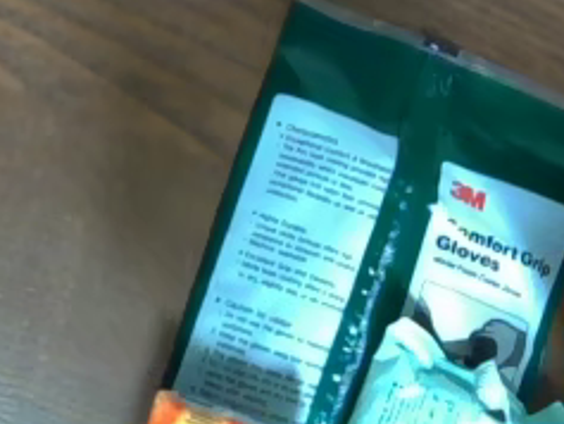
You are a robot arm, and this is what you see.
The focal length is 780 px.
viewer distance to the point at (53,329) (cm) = 26.6
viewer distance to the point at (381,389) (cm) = 25.8
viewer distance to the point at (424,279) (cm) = 28.7
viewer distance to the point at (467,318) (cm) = 29.0
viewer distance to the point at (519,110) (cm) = 31.4
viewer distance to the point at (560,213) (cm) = 31.0
